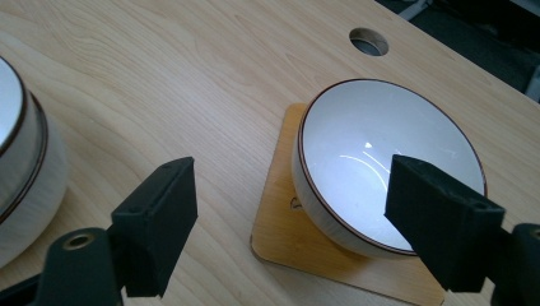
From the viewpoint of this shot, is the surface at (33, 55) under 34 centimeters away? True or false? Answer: true
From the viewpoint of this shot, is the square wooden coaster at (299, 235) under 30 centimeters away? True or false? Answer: true
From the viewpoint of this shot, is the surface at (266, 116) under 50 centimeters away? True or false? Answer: true
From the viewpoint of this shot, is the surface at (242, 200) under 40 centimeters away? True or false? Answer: true
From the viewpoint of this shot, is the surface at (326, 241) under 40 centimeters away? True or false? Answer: true
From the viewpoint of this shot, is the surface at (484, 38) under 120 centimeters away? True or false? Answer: false
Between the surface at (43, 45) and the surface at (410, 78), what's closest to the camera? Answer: Going with the surface at (43, 45).
